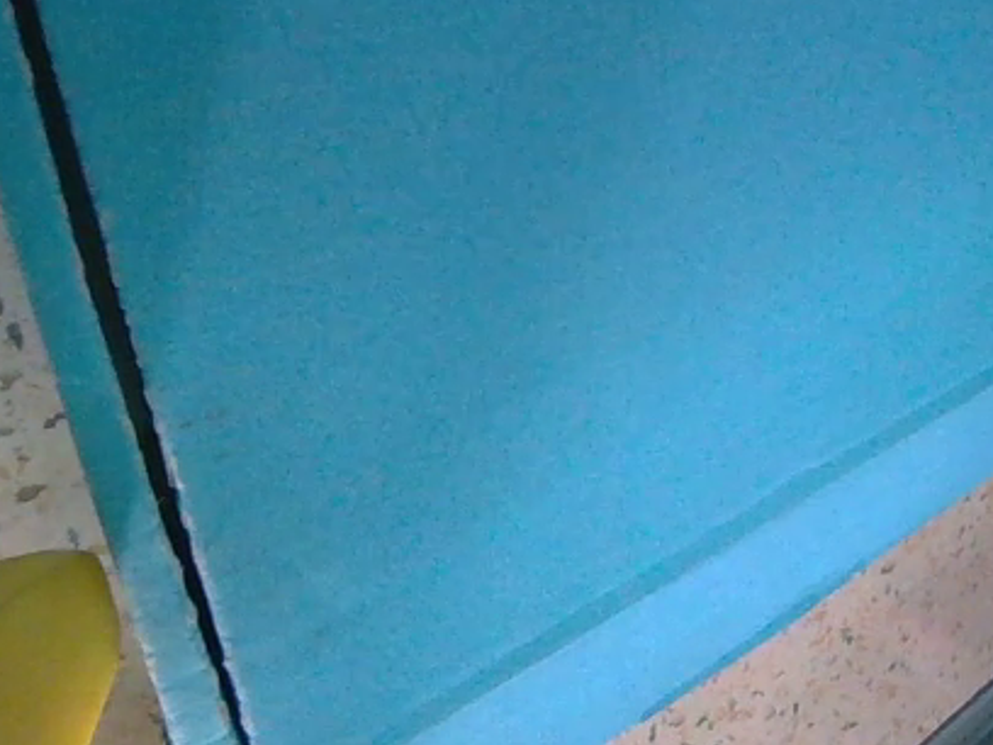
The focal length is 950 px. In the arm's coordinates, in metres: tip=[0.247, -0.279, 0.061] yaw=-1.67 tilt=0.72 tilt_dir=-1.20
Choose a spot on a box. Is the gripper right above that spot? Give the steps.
Box: pixel (568, 166)
Spot straight below the gripper: (458, 526)
Error right in the image ≈ 0.016 m
Error up in the image ≈ 0.041 m
Image right, in the arm's axes = (cos(yaw), sin(yaw)) = (cos(-1.67), sin(-1.67)) = (-0.099, -0.995)
Image up, in the arm's axes = (-sin(yaw), cos(yaw)) = (0.995, -0.099)
Move = error right * image right + error up * image up = 0.016 * (-0.099, -0.995) + 0.041 * (0.995, -0.099) = (0.039, -0.020) m
New position = tip + move = (0.247, -0.279) + (0.039, -0.020) = (0.286, -0.299) m
Length of the move = sqrt(0.039^2 + (-0.020)^2) = 0.044 m
Lined up (within 0.02 m)? 0.044 >= 0.02, so no
